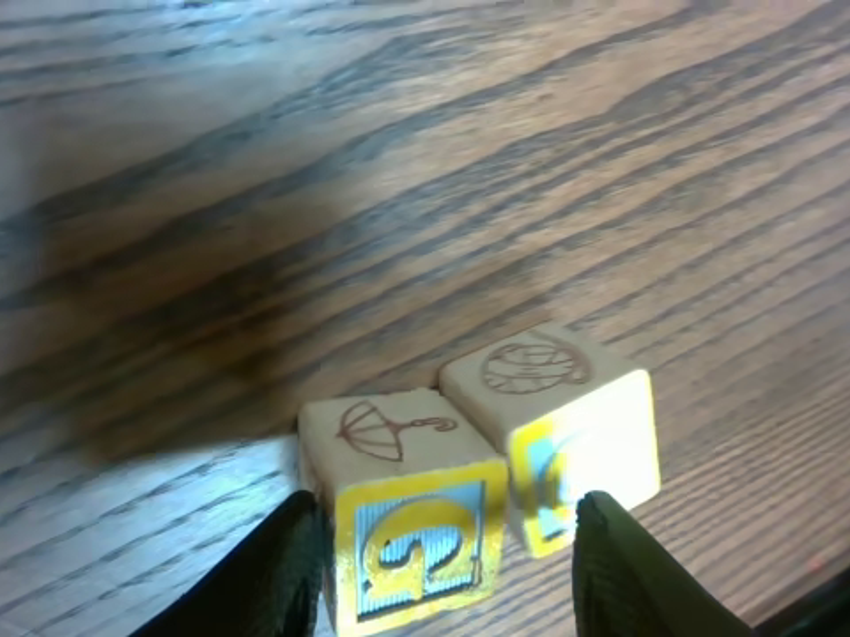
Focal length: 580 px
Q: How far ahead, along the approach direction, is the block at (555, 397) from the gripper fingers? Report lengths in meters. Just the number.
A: 0.015
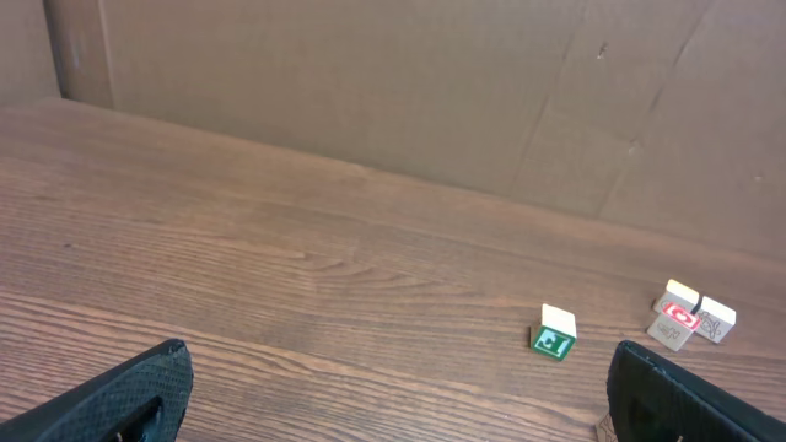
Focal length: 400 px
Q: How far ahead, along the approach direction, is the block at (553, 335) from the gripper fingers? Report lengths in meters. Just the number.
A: 0.189
